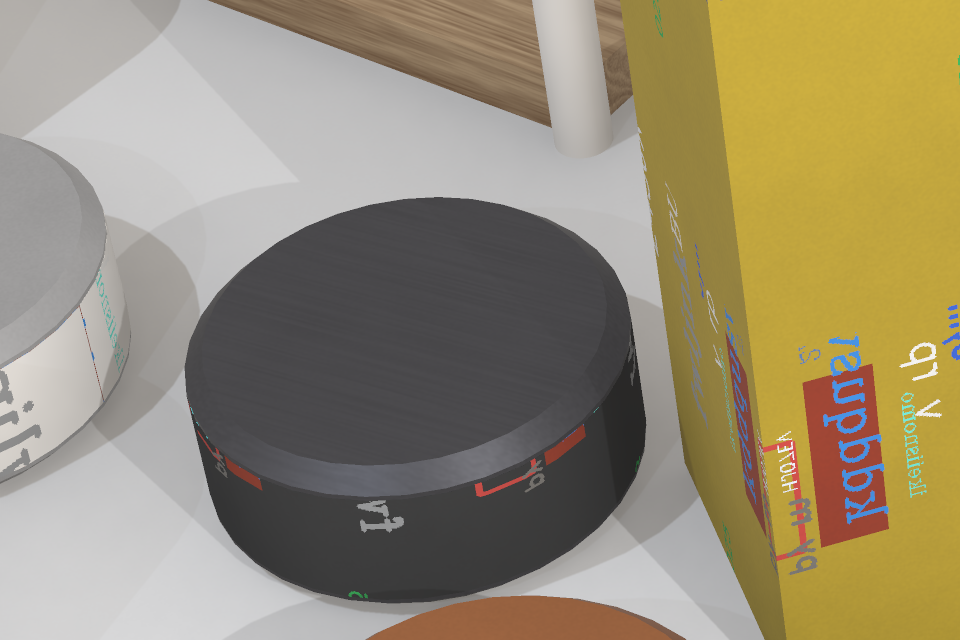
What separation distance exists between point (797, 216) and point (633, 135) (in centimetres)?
20.5

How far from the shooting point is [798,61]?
0.674 meters

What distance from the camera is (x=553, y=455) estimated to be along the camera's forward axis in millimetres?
781

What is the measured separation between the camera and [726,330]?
727 millimetres

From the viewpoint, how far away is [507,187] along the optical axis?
889 millimetres

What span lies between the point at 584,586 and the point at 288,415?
64mm

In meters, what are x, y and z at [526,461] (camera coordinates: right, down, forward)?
(0.008, 0.026, 0.778)

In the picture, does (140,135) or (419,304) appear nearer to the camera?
(419,304)

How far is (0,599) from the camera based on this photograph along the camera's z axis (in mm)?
813

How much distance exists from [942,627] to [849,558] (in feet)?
0.090

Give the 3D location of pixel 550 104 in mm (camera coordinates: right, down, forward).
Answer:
(15, -45, 888)

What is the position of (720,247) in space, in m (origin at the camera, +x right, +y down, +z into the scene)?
(0.040, -0.012, 0.711)

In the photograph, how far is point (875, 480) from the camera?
0.734 m

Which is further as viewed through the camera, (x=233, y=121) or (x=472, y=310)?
(x=233, y=121)

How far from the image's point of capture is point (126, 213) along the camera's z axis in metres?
0.899

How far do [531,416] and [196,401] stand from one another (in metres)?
0.066

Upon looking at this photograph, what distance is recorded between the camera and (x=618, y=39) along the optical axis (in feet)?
2.950

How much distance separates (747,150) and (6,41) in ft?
1.016

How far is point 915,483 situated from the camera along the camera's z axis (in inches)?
29.00

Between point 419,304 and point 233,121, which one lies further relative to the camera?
point 233,121

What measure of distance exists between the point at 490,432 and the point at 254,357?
2.07 inches
